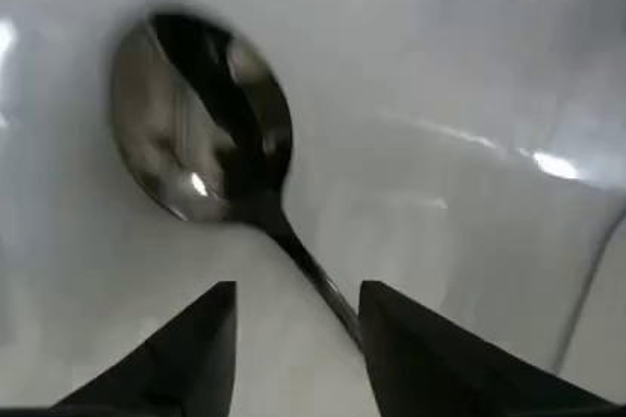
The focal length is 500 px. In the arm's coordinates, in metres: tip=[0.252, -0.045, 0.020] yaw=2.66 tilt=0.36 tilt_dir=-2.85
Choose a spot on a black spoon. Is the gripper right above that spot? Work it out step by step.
Black spoon: at (213, 127)
Spot straight below the gripper: (275, 282)
Error right in the picture ≈ -0.017 m
Error up in the picture ≈ 0.041 m
Picture right, in the arm's axes = (cos(yaw), sin(yaw)) = (cos(2.66), sin(2.66)) = (-0.886, 0.463)
Picture up, in the arm's axes = (-sin(yaw), cos(yaw)) = (-0.463, -0.886)
Move = error right * picture right + error up * picture up = -0.017 * (-0.886, 0.463) + 0.041 * (-0.463, -0.886) = (-0.004, -0.044) m
Target = tip + move = (0.252, -0.045) + (-0.004, -0.044) = (0.248, -0.089) m
Length of the move = sqrt((-0.004)^2 + (-0.044)^2) = 0.044 m
Lined up (within 0.02 m)? 0.044 >= 0.02, so no
